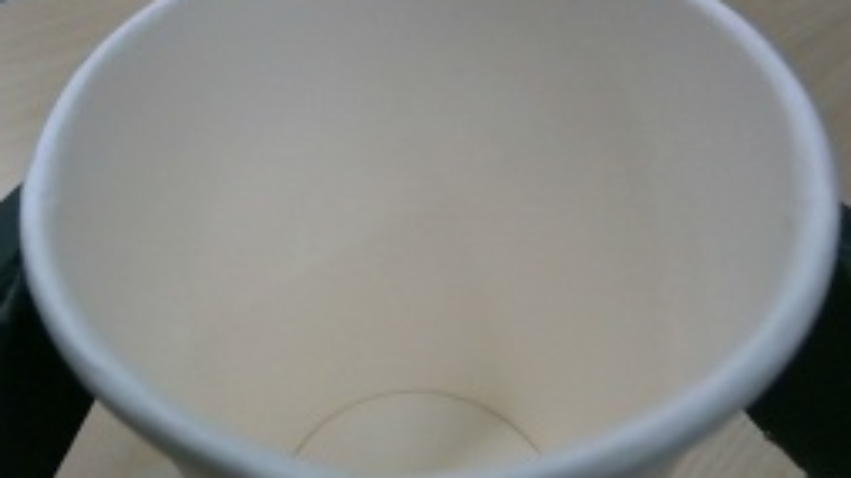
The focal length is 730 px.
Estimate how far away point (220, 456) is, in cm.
4.9
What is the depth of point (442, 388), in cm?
15.1
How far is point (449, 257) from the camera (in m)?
0.128
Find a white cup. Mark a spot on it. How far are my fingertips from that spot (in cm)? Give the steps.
Where the fingertips would meet: pixel (406, 190), depth ≈ 11.4 cm
White cup: pixel (428, 196), depth ≈ 12.1 cm
Ahead = object depth - fingertip depth = 12.1 - 11.4 = 0.7 cm
Right of the fingertips ≈ 0.4 cm
Down from the fingertips ≈ 0.2 cm
Straight-line distance = √(ahead² + right² + down²) = √(0.7² + 0.4² + 0.2²) = 0.8 cm
